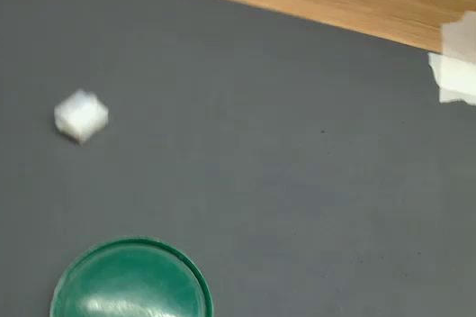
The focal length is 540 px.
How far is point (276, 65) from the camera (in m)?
0.40
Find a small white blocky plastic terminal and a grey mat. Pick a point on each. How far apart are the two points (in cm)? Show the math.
Small white blocky plastic terminal: pixel (81, 115), depth: about 34.7 cm
Grey mat: pixel (326, 224), depth: about 34.6 cm
Gap across the image: about 16.9 cm
Depth gap = 34.7 - 34.6 = 0.1 cm
Total distance = sqrt(gap across the image^2 + depth gap^2) = sqrt(16.9^2 + 0.1^2) = 16.9 cm
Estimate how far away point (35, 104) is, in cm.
35.9
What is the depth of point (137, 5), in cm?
41.0
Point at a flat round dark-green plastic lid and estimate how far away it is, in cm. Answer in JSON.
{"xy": [131, 316], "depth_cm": 30.1}
